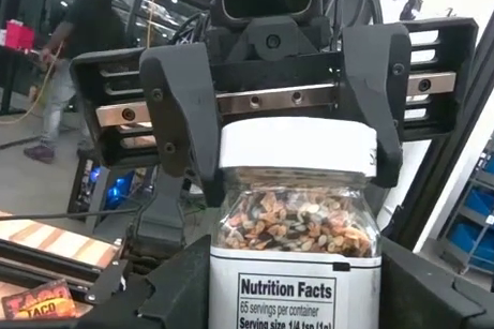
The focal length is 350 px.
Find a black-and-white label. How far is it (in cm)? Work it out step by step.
Pixel: (286, 303)
Edges: (237, 325), (332, 328)
Apparent span = √((332 - 237)² + (328 - 325)²) = 95 px
True span ≈ 2.2 cm
Depth = focal length × true span / apparent span = 350 × 2.2 / 95 = 8.1 cm
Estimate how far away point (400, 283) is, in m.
0.081
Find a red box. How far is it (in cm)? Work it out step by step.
Pixel: (19, 35)
Edges: (18, 50), (21, 23)
Apparent span = √((21 - 18)² + (50 - 23)²) = 27 px
True span ≈ 31.3 cm
Depth = focal length × true span / apparent span = 350 × 31.3 / 27 = 405.7 cm
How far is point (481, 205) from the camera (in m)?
4.022
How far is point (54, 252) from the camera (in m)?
0.609
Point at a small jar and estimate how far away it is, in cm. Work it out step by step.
Pixel: (296, 256)
Edges: (212, 246), (378, 249)
Apparent span = √((378 - 212)² + (249 - 246)²) = 166 px
True span ≈ 4.2 cm
Depth = focal length × true span / apparent span = 350 × 4.2 / 166 = 8.9 cm
